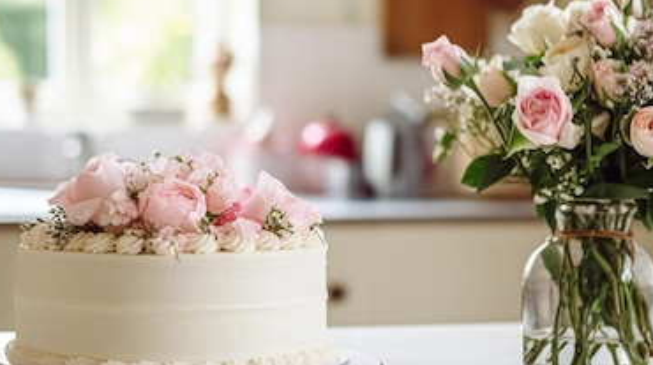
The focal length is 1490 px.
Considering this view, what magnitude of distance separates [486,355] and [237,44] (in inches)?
100

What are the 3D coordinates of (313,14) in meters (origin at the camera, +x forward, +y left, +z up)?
(4.16, 0.04, 0.47)

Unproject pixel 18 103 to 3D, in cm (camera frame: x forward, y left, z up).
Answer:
(414, 86, 22)

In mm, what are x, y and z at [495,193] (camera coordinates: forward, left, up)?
(3987, -450, -28)

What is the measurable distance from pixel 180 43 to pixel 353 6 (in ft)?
1.67

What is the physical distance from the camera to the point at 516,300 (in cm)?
357

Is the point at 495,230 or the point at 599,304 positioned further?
the point at 495,230

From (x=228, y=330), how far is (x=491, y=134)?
36 centimetres

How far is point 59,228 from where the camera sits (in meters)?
1.52

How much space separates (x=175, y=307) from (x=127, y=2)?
2.87m

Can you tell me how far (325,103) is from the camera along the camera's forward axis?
4188 millimetres

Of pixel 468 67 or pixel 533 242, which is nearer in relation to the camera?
pixel 468 67

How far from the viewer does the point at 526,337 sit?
5.23 ft

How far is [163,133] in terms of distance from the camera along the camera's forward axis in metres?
4.07

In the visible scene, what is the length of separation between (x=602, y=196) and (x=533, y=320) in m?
0.15

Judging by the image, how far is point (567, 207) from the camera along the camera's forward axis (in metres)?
1.57

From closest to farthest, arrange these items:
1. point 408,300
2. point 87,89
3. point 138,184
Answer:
point 138,184
point 408,300
point 87,89

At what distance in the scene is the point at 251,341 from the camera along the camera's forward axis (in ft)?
4.87

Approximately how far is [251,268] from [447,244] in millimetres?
2090

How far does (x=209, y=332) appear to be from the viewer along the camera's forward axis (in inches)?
57.5

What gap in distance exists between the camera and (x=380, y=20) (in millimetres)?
4209

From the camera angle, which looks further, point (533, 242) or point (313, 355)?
point (533, 242)

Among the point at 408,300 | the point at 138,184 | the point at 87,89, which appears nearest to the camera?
the point at 138,184
